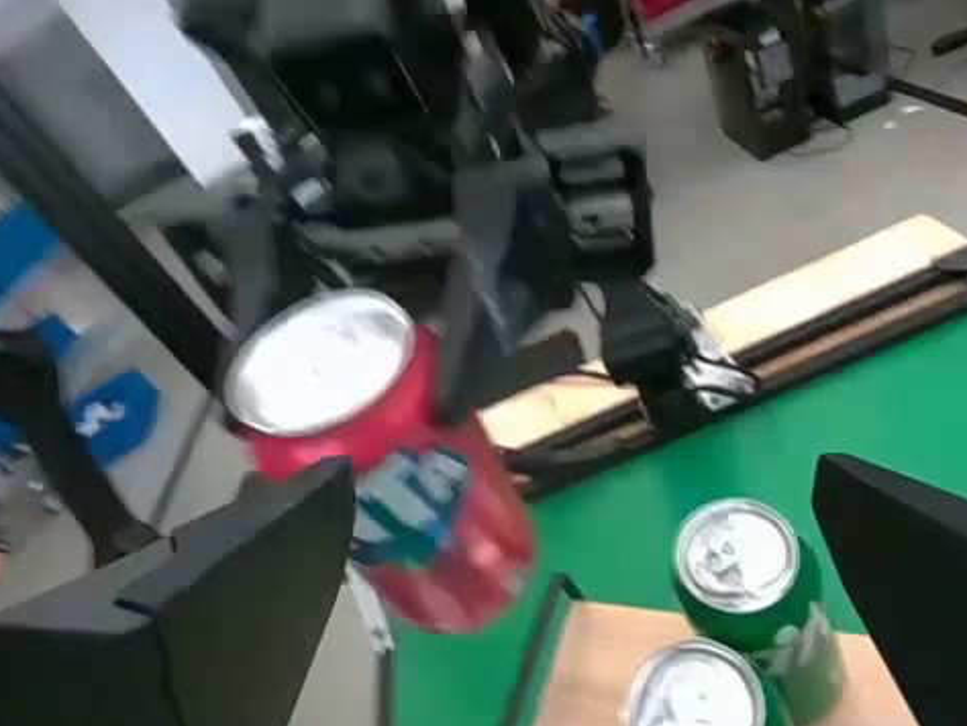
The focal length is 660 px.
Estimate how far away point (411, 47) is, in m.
0.205
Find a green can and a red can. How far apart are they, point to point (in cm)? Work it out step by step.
Green can: at (749, 590), depth ≈ 27.2 cm
Red can: at (333, 372), depth ≈ 18.6 cm
Offset across the image ≈ 17.4 cm
Depth offset = 27.2 - 18.6 = 8.6 cm
Straight-line distance = √(offset across the image² + depth offset²) = √(17.4² + 8.6²) = 19.4 cm
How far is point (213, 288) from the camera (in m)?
0.257
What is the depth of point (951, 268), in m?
0.688
